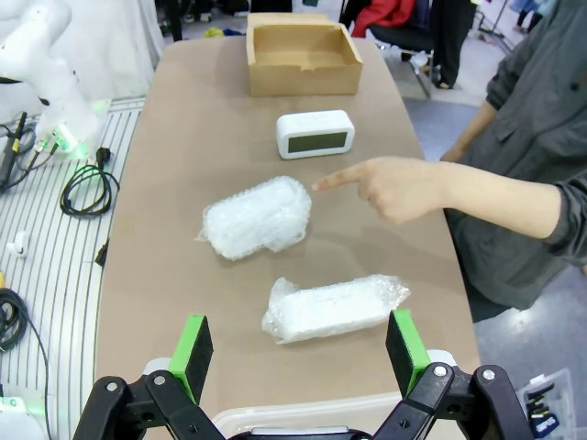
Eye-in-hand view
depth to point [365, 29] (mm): 1898
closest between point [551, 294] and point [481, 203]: point [481, 203]
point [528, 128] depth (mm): 447
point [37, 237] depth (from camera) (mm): 644
